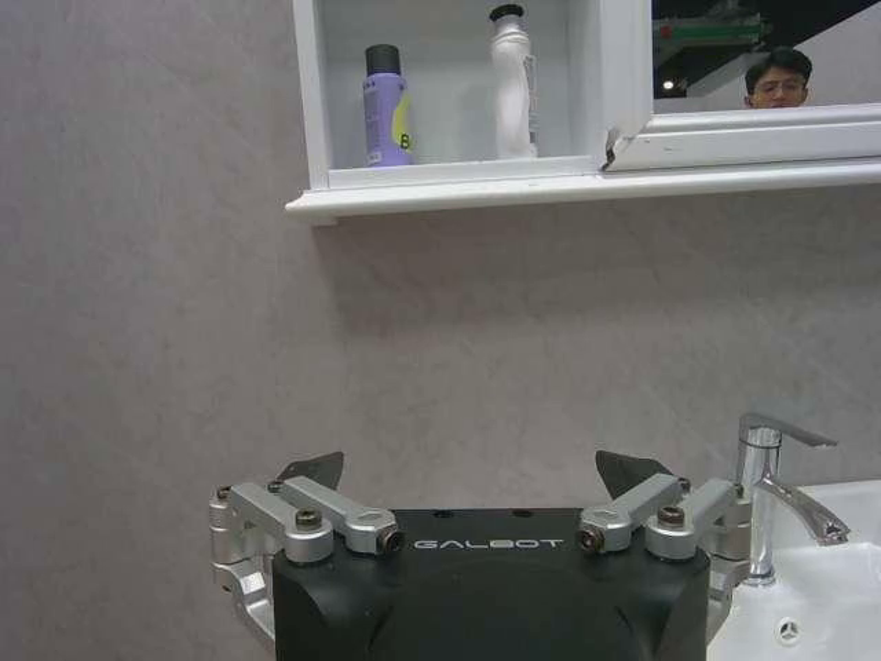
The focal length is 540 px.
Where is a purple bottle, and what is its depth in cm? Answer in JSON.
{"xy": [387, 97], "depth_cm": 51.3}
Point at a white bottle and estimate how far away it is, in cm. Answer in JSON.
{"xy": [512, 47], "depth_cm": 50.3}
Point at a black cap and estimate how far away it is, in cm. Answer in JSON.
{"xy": [383, 58], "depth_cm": 51.4}
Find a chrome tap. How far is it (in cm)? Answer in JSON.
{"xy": [763, 433], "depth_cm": 56.4}
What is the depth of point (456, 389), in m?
0.627
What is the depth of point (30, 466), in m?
0.608
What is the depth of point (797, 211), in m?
0.628
